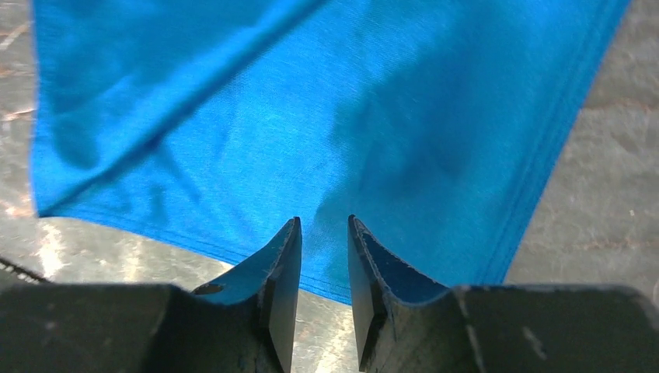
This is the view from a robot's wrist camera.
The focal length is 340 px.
Query: Which is nearer in depth, the surface at 126,299 or the surface at 428,149? Answer in a sentence.
Result: The surface at 126,299 is closer to the camera.
Query: Find the depth of the surface at 580,132. Tell me briefly.
Result: Looks like 5.3 inches.
Query: Report the point-to-point distance between the surface at 428,149 and the surface at 127,191. Tell me briefly.
Result: Approximately 6.5 inches.
Query: Tell me: the surface at 127,191 or the surface at 395,133, which is nearer the camera? Answer in a sentence.
Result: Pretty sure it's the surface at 395,133.
Query: What's the z-distance of the surface at 432,301 from the camera? Answer in a sentence.
Result: The depth is 1.6 inches.
Query: Give the depth of the surface at 286,134 relative to the camera. Tell me briefly.
Result: Looks like 6.3 inches.
Query: Could you work out the distance between the surface at 580,132 and the surface at 126,299? Tell me briefly.
Result: About 6.3 inches, straight-line.
